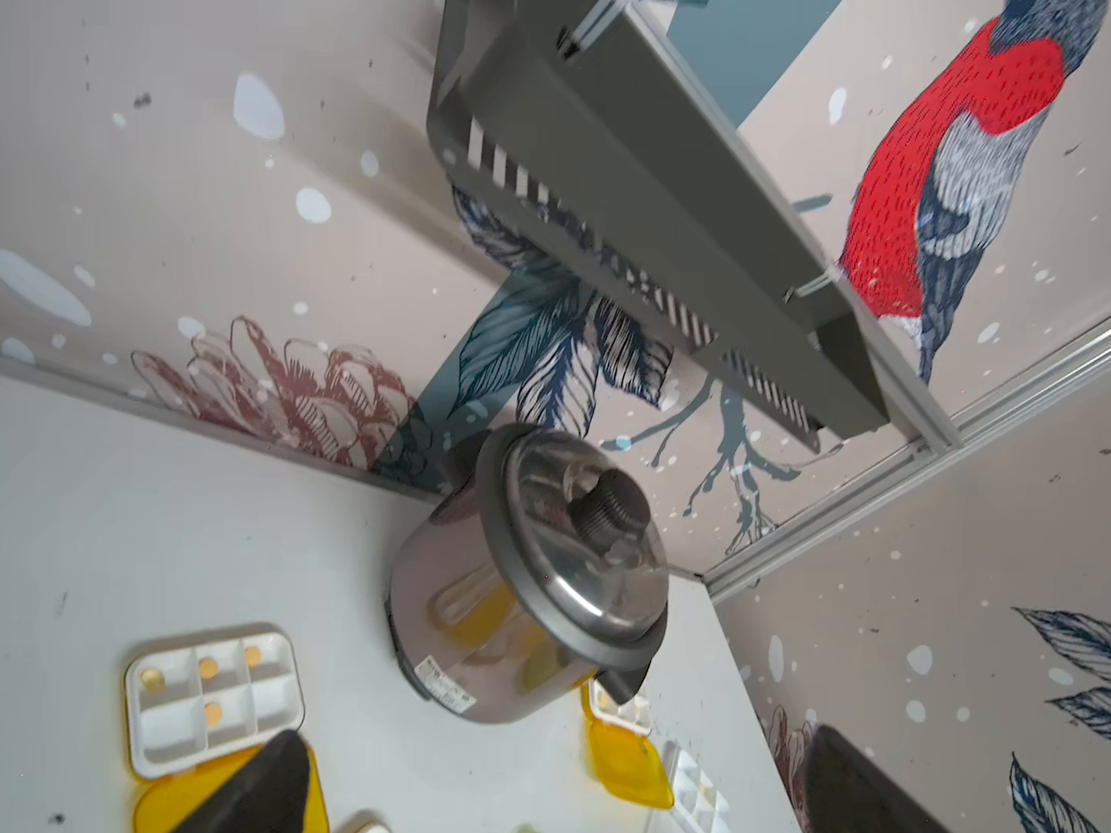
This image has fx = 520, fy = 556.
1. What's the end-to-end length of the lid @ (568, 524)?
18.3 centimeters
2. Camera distance of the lid @ (568, 524)?
37.4 centimeters
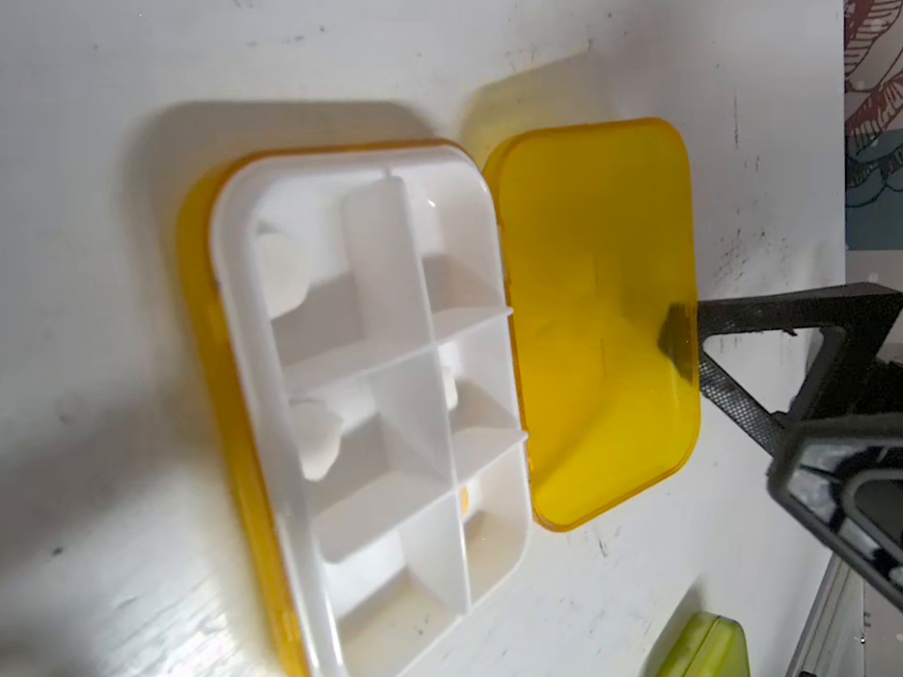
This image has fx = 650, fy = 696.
3. What's the end-to-end length of the white tray @ (433, 530)?
9.8 centimeters
4. Camera distance of the white tray @ (433, 530)?
14.2 centimeters
